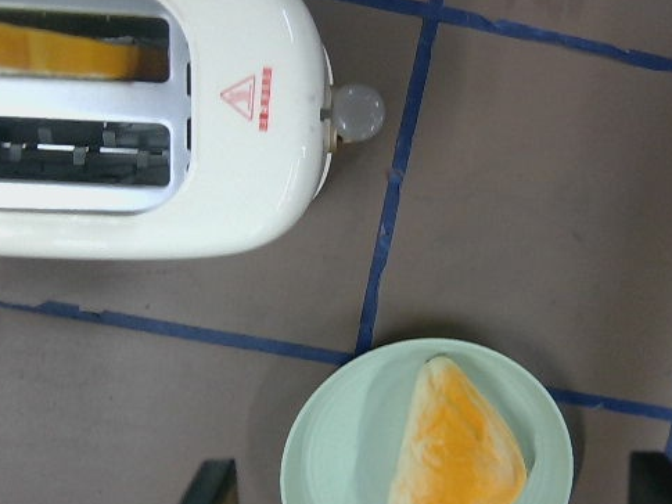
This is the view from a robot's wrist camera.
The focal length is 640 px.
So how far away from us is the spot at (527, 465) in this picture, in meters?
0.446m
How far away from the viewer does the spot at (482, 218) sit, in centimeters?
42.6cm
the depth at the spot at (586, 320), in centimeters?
43.8cm
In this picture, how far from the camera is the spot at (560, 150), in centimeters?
41.7cm
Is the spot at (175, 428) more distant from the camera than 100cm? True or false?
False
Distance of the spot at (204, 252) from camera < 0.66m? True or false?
True
